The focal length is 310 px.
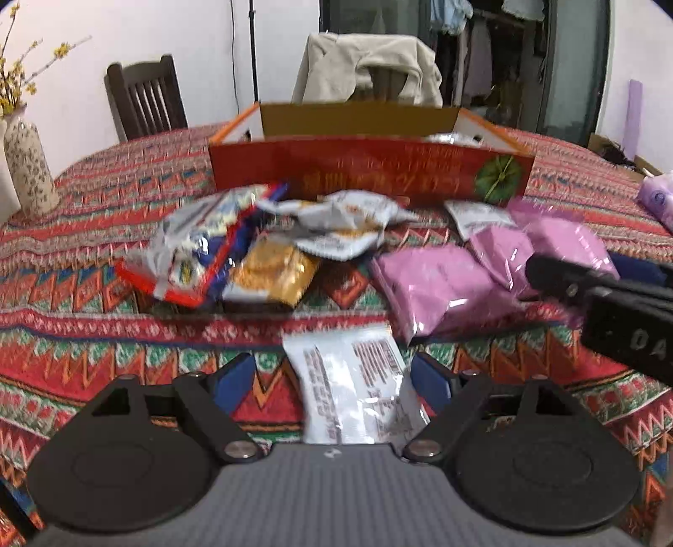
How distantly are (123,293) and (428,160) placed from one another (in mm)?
286

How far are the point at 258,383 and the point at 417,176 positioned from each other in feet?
0.75

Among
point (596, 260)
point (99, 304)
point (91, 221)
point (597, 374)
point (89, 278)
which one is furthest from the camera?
point (91, 221)

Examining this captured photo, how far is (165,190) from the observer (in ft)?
1.14

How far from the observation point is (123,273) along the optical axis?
19.1cm

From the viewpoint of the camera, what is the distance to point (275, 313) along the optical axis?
0.20 metres

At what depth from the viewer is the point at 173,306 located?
19.9 cm

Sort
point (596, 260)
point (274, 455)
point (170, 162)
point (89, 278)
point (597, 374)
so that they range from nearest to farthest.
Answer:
1. point (274, 455)
2. point (596, 260)
3. point (597, 374)
4. point (89, 278)
5. point (170, 162)

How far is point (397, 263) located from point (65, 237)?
379 mm

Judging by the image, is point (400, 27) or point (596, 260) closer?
point (596, 260)

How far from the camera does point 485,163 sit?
0.27 meters

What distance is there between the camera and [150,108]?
0.78 m

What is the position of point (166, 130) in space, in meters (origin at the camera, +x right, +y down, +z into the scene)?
(-0.588, -0.525, 0.904)

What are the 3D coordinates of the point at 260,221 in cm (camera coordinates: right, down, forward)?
(-5.6, -4.5, 23.4)

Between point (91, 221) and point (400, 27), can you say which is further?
point (400, 27)

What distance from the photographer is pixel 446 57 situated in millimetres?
2418

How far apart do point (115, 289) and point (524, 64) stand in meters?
4.36

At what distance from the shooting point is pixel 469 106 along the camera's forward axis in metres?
3.01

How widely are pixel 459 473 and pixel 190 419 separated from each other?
0.07m

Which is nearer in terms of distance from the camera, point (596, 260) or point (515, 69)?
point (596, 260)

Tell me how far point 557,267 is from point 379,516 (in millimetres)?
115

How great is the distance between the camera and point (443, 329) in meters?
0.18

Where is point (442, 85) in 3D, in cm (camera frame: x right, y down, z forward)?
(112.3, -200.6, 265.9)
